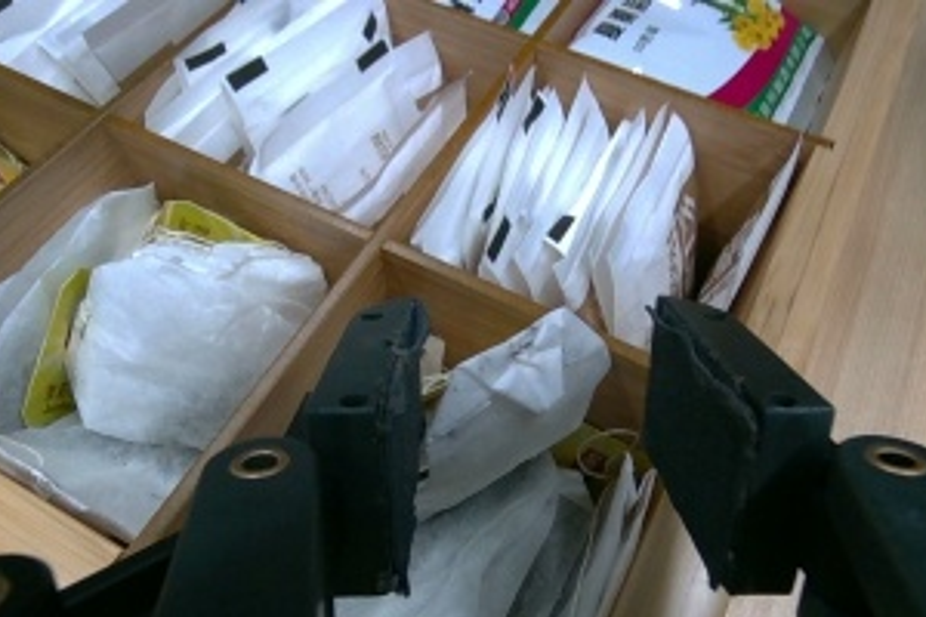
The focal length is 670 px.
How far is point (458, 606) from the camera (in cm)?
11.6
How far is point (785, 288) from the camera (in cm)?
12.5
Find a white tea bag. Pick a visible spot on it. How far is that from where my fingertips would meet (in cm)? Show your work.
Where the fingertips would meet: pixel (520, 341), depth ≈ 10.8 cm
White tea bag: pixel (199, 310), depth ≈ 12.5 cm
Ahead = object depth - fingertip depth = 12.5 - 10.8 = 1.7 cm
Right of the fingertips ≈ -5.9 cm
Down from the fingertips ≈ -0.7 cm
Total distance = √(ahead² + right² + down²) = √(1.7² + (-5.9)² + (-0.7)²) = 6.2 cm
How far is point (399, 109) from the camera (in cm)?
16.3
